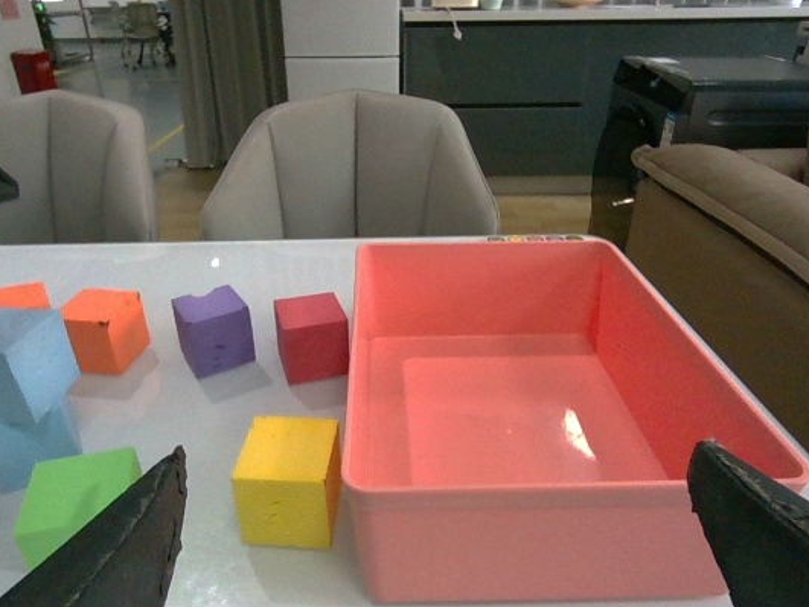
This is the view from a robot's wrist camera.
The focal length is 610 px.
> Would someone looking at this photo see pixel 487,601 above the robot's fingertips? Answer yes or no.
no
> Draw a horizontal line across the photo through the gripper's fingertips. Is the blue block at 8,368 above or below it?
above
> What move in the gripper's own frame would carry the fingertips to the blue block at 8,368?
left by 9.4 in, down by 5.9 in, forward by 9.7 in
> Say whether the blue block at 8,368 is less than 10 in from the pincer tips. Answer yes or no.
no
